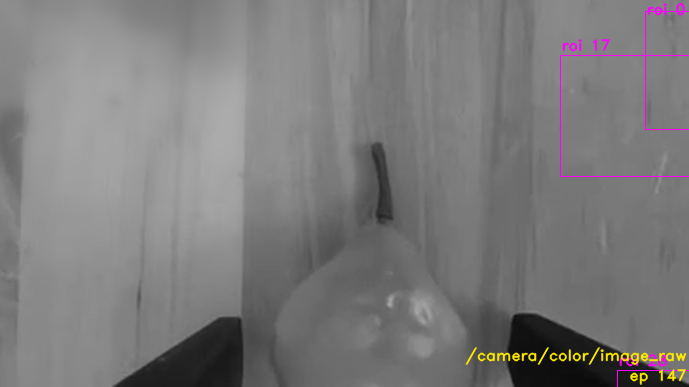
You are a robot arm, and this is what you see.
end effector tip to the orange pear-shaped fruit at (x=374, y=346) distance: 0.021 m
